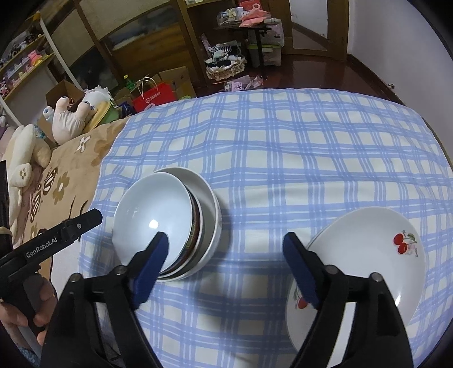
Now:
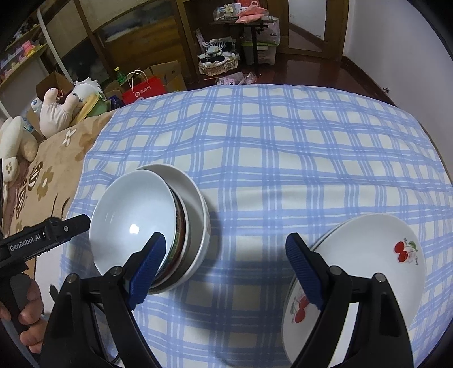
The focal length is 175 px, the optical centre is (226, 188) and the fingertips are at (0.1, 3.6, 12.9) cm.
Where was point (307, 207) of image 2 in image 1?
[309, 202]
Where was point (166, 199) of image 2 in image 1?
[183, 198]
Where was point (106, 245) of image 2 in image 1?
[127, 241]
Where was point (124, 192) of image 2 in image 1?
[143, 194]
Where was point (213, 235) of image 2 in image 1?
[224, 230]
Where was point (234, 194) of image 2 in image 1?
[243, 192]
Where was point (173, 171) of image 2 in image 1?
[188, 173]
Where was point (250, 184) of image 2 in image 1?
[257, 183]
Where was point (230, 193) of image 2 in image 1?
[239, 192]
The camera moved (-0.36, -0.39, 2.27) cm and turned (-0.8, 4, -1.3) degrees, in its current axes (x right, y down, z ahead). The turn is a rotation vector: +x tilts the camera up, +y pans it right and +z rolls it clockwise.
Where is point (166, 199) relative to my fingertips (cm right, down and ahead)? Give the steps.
Match in image 1: (183, 198)
Lens distortion: small
Corrected for the turn = (183, 198) rotated by (0.8, -4, 1.3) degrees = (170, 195)
Disparity in x = 170 - 166 = 4 px, too small to triangulate
Estimated depth: about 16.9 cm
Right of the camera: about -6.0 cm
Down from the camera: about 1.2 cm
From the fingertips = (right, down, depth) - fingertips = (-6.0, 1.2, 16.9) - (0.1, 3.6, 12.9) = (-6.1, -2.4, 4.0) cm
Between the fingers? no
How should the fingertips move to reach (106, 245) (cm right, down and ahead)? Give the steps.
Match in image 1: (127, 241)
Lens distortion: too large to triangulate
Estimated depth: about 14.8 cm
Right of the camera: about -12.9 cm
Down from the camera: about 6.2 cm
From the fingertips = (right, down, depth) - fingertips = (-12.9, 6.2, 14.8) - (0.1, 3.6, 12.9) = (-13.0, 2.6, 1.9) cm
Between the fingers? no
